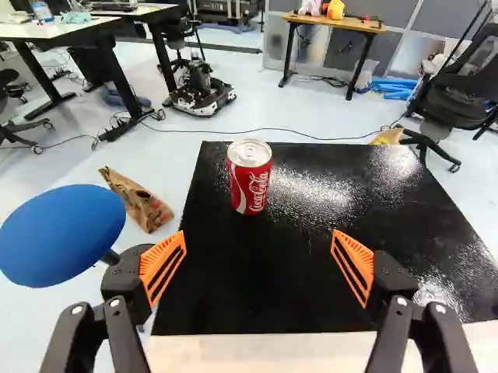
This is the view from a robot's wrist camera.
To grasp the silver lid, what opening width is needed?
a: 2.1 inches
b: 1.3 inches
a

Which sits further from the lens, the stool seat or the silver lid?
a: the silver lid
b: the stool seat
b

